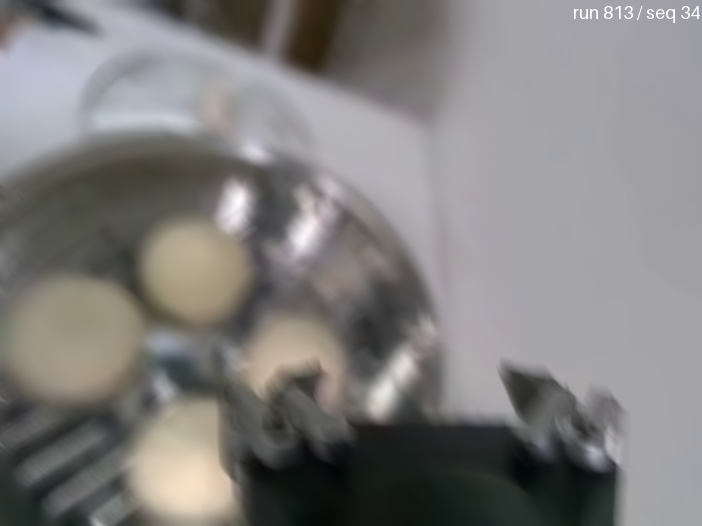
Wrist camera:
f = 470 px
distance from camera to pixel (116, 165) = 33.7 centimeters
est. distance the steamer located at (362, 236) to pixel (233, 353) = 13.3 centimeters
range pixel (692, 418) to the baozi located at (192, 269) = 36.6 centimeters
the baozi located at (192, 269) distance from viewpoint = 33.3 centimeters
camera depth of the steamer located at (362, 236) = 38.2 centimeters
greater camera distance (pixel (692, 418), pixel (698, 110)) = Pixel (698, 110)
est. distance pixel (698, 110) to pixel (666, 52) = 7.8 centimeters
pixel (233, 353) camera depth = 35.5 centimeters
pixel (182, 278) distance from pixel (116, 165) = 9.0 centimeters
